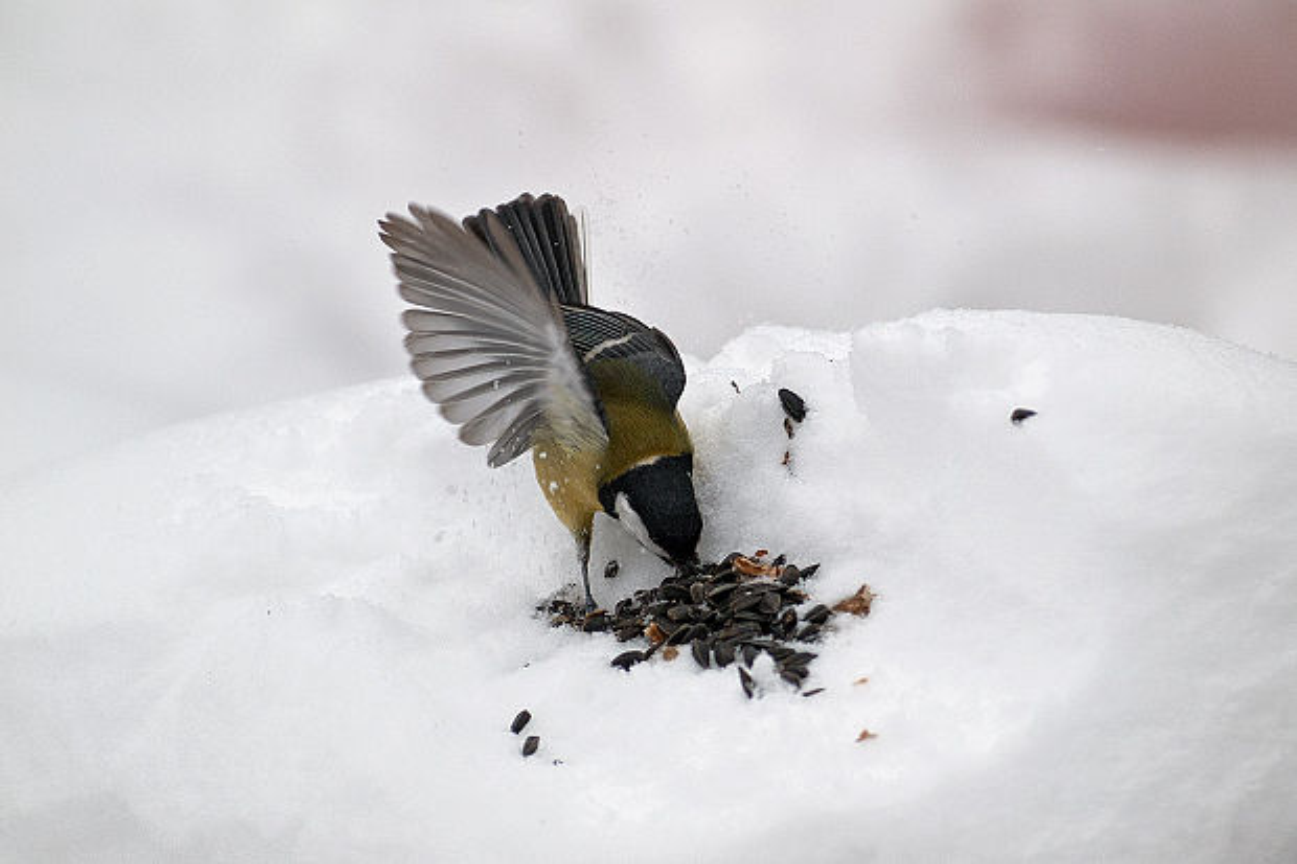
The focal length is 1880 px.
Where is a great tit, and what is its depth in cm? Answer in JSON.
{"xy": [547, 371], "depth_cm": 46.4}
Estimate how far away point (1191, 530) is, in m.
0.386
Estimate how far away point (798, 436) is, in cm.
47.4
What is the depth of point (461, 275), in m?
0.445
